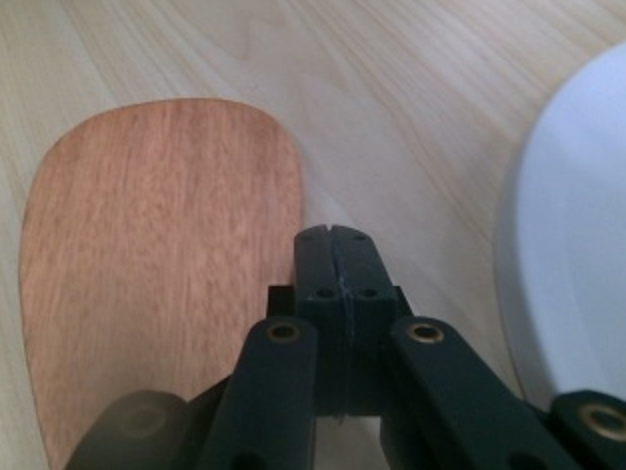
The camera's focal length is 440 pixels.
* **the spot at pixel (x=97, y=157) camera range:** 5.1 in
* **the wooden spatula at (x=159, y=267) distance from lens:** 4.4 in
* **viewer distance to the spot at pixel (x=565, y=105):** 5.2 in
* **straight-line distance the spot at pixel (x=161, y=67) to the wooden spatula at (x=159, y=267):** 3.2 in
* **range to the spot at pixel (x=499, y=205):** 5.0 in
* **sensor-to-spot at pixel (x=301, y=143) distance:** 5.4 in
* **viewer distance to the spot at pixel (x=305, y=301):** 2.9 in
